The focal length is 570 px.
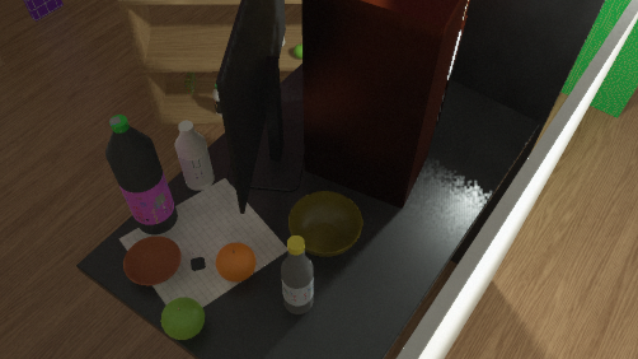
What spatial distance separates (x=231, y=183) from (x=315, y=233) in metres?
0.233

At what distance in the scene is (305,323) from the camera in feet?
3.722

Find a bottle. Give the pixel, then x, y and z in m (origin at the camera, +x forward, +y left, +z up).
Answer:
(296,278), at (1.030, 0.040, -0.179)

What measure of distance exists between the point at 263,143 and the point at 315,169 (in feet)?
0.509

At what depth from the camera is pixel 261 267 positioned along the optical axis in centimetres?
121.0

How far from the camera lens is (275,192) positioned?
1.329m

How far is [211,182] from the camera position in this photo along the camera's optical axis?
4.382ft

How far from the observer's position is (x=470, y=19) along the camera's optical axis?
4.604ft

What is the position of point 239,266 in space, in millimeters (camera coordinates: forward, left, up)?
(1137, 157, -173)

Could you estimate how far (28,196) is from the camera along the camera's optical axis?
2.315 metres

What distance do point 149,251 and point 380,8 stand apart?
692mm

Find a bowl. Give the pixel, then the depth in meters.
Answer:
(325, 223), 1.275 meters

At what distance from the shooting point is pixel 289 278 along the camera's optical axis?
103.5 centimetres

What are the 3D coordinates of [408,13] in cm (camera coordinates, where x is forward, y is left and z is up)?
(92.0, -14.4, 26.4)

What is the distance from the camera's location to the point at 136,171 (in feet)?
3.559

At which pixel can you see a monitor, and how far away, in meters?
(259, 79), 1.149 meters
